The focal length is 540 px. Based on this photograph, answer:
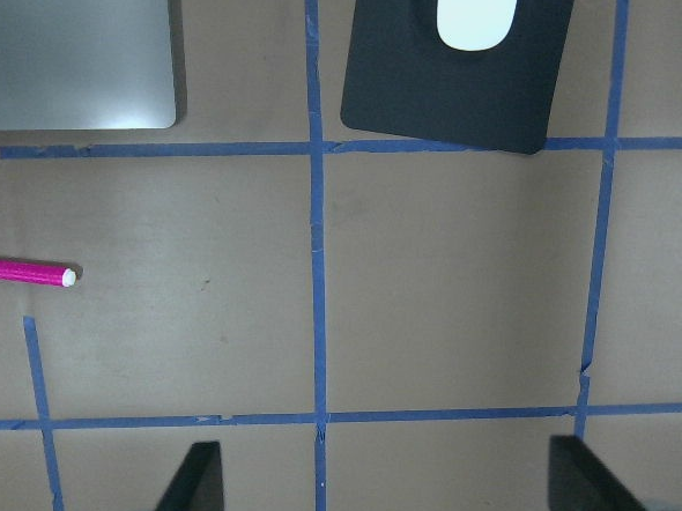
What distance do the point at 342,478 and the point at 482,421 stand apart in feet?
0.460

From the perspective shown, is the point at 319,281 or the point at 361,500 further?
the point at 361,500

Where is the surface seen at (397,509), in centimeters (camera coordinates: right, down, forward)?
(5.3, 24.2, 51.1)

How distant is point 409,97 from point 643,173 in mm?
205

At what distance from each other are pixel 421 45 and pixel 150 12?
0.673 feet

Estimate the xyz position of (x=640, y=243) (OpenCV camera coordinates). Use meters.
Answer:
(0.256, -0.010, 0.457)

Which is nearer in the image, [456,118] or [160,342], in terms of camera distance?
[456,118]

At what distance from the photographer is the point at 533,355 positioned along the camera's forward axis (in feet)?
1.572

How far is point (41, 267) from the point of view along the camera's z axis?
1.447 feet

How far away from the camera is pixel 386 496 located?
50.8 cm

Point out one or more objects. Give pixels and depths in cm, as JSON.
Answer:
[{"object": "mouse", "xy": [476, 14], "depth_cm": 39.9}]

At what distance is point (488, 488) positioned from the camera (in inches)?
20.03

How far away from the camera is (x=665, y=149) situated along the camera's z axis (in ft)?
1.443

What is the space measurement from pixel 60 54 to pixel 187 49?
0.094 meters

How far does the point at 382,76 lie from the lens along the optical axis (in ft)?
1.382

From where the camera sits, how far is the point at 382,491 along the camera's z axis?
0.507 metres

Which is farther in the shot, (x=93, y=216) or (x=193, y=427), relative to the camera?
(x=193, y=427)

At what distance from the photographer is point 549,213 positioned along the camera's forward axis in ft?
1.476
